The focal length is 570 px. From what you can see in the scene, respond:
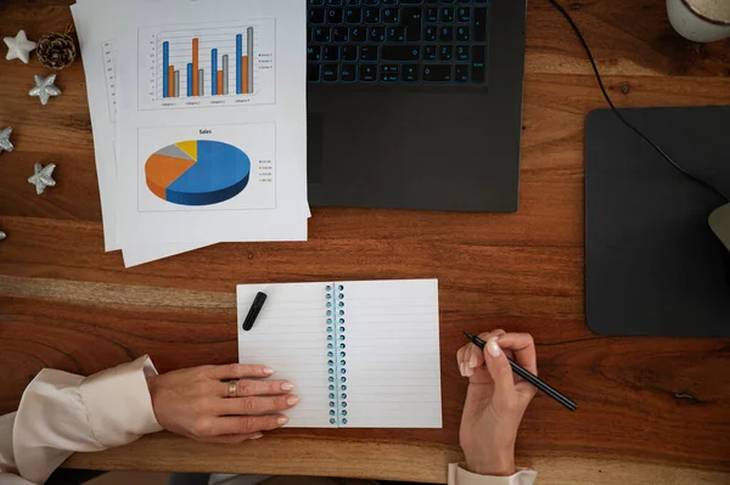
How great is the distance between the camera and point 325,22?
0.83m

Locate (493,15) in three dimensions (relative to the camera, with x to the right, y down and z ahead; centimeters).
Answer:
(18, -31, 79)

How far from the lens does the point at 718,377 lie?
77cm

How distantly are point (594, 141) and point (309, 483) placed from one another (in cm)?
74

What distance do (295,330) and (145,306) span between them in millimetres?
239

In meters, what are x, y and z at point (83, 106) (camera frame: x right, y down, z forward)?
(-0.44, -0.21, 0.90)

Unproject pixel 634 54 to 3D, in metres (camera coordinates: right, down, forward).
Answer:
(0.38, -0.26, 0.80)

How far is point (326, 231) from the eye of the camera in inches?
33.5

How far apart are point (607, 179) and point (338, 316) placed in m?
0.42

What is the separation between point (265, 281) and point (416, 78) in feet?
1.21

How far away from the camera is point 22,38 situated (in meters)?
0.89

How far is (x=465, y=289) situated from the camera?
0.82 m

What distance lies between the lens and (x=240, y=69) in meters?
0.85

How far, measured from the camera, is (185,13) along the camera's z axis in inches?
34.0

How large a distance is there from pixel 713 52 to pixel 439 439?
2.15 feet

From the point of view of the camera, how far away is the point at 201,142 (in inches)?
33.8

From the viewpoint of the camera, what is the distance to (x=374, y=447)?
83 centimetres

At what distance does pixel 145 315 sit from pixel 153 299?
0.03m
